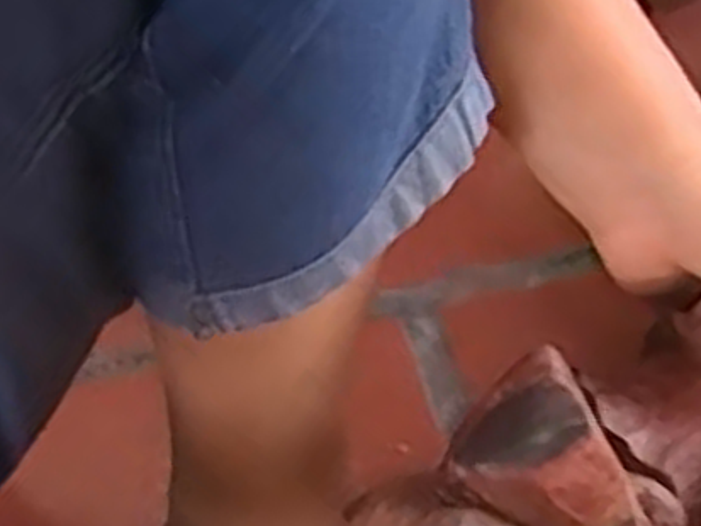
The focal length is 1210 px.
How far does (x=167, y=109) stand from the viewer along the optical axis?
279 mm

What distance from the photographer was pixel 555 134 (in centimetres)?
38.1

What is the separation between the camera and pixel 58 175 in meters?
0.291

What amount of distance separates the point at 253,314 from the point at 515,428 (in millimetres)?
81

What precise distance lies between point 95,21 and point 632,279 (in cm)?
22.2

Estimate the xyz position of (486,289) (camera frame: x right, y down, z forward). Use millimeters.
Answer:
(73, 15, 646)

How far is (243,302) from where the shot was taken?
0.335m

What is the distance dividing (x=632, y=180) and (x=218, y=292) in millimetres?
135

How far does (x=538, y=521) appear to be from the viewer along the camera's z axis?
35.0 cm

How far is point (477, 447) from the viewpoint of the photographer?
34.6 cm

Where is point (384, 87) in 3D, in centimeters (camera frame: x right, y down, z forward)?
(0.8, -4.0, 29.2)

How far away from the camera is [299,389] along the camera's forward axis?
411mm

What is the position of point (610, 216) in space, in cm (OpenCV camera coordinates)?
(8.3, -1.4, 39.1)

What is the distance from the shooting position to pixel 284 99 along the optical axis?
0.275 m

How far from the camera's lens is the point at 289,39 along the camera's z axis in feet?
0.866
